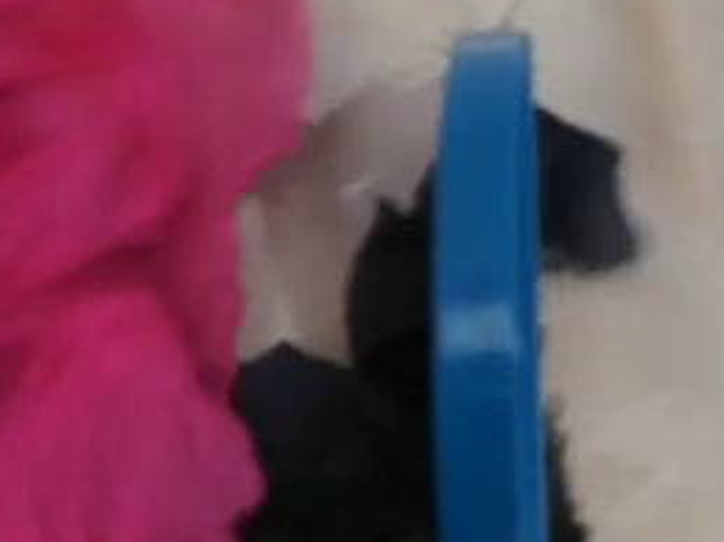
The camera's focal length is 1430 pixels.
farther from camera (the spot at (602, 132) vs the spot at (415, 400)) = spot at (602, 132)
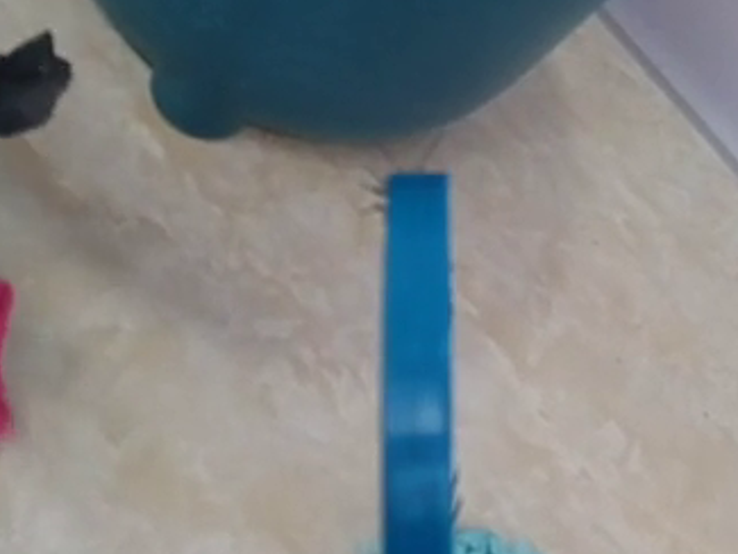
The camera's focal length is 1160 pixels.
farther from camera (the spot at (107, 319) vs the spot at (562, 146)) = spot at (562, 146)
